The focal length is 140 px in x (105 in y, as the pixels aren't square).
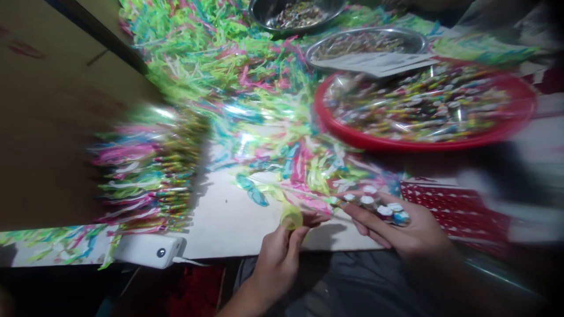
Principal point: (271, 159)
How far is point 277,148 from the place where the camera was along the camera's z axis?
13.64 inches

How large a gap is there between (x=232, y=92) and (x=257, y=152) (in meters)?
0.368

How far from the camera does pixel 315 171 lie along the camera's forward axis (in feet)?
1.030

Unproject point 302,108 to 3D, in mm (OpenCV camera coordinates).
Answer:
(92, -204, 419)

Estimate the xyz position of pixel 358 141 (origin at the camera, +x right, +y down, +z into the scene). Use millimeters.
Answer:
(162, -45, 262)

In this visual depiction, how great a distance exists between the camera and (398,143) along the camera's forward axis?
0.238m

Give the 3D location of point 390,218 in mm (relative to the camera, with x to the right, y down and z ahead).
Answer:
(126, 83, 148)

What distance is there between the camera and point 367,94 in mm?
321

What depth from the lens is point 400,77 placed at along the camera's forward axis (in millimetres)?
300

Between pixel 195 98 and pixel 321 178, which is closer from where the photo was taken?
pixel 321 178

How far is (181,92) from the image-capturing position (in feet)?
1.824

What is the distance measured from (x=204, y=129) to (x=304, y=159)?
1.274 ft

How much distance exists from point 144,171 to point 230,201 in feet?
0.791

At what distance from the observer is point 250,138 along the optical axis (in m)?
0.447

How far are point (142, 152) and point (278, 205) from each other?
375 mm

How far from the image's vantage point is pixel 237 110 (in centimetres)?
48.4

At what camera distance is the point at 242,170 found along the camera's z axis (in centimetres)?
38.3

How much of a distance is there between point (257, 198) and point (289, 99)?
40.4 cm

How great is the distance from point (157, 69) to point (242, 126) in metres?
0.461
